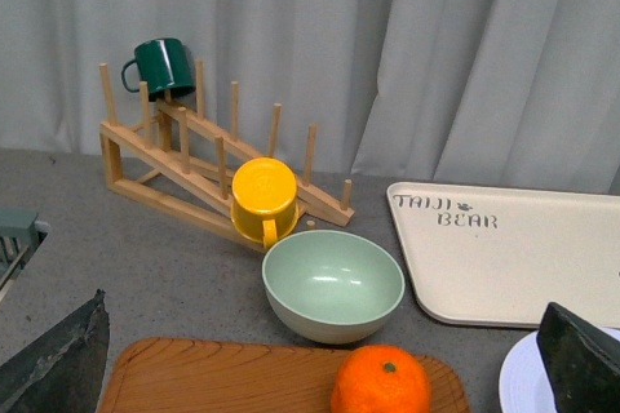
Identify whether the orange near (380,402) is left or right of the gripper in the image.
Right
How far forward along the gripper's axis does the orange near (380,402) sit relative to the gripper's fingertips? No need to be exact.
Roughly 165 mm
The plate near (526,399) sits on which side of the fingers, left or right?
Right
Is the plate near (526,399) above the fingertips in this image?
No
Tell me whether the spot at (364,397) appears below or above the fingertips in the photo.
Below
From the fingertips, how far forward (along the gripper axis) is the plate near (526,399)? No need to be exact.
Roughly 210 mm
